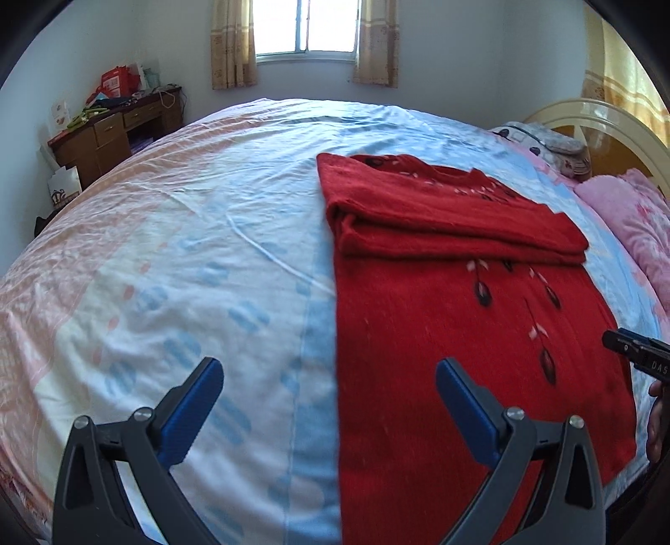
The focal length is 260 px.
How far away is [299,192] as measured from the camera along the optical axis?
11.69 inches

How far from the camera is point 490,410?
0.212 feet

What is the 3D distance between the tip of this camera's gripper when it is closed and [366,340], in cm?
3.6

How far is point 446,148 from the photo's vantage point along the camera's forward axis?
50.5 centimetres

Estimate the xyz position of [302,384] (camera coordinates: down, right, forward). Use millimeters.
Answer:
(58, -14, 145)

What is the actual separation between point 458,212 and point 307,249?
176 millimetres

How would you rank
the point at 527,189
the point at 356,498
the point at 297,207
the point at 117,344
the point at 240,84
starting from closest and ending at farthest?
1. the point at 356,498
2. the point at 117,344
3. the point at 297,207
4. the point at 527,189
5. the point at 240,84

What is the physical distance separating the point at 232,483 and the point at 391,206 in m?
0.258

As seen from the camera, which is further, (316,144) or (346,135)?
(346,135)

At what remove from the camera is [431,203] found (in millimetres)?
263

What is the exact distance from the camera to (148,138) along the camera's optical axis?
1.436 m

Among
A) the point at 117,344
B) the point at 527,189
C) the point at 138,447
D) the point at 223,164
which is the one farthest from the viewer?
the point at 527,189

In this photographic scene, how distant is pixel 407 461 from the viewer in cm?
11.1

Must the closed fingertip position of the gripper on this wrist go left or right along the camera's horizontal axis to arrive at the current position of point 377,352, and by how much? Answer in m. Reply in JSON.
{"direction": "right", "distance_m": 0.031}

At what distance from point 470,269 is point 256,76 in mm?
2268

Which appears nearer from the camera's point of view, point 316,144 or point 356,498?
point 356,498

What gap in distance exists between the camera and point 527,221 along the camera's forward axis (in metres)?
0.253

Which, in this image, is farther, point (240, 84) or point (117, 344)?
point (240, 84)

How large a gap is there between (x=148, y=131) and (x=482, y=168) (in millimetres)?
2320

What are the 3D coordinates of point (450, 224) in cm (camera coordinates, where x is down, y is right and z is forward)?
(-6.2, 12.2, 22.8)

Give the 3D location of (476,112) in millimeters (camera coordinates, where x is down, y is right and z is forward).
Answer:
(-1499, 1284, 1542)

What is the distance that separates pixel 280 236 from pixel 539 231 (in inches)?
12.31

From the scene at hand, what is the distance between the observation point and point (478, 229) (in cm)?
22.3

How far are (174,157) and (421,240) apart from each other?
17.85 inches

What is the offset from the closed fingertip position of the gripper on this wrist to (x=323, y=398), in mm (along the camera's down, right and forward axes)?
(30, -1, 9)

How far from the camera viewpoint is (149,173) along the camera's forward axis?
13.67 inches

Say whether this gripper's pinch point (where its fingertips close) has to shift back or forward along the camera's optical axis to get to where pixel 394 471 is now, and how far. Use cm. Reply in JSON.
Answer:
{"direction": "back", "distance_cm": 2.2}
